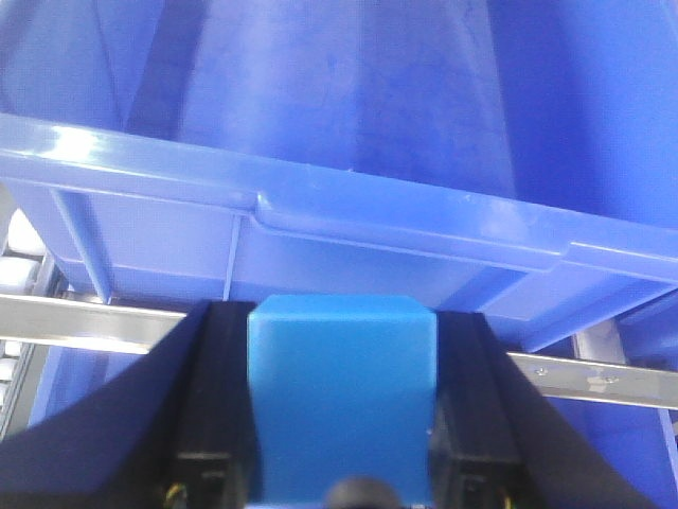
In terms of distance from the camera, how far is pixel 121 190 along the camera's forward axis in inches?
7.12

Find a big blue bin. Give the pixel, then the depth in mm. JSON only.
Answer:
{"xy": [350, 207], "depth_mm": 188}

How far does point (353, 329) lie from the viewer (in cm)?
9.3

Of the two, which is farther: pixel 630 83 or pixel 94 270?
pixel 630 83

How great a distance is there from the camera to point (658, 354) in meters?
0.373

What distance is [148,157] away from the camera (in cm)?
17.9

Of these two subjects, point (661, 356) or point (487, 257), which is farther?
point (661, 356)

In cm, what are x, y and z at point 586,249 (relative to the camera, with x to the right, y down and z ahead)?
(10.1, 0.7, 20.3)

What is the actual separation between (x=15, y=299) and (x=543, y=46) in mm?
426

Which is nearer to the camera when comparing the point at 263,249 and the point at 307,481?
the point at 307,481

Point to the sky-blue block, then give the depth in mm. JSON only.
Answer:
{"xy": [341, 398], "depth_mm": 94}

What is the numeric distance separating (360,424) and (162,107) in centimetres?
35.0

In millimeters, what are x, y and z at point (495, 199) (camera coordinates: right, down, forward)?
(66, -12, 204)

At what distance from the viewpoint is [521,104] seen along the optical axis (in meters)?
0.453

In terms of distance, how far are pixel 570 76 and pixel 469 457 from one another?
38.3 cm

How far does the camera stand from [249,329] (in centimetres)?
9.3

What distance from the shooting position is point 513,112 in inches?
18.31

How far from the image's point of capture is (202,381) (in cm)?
9.2
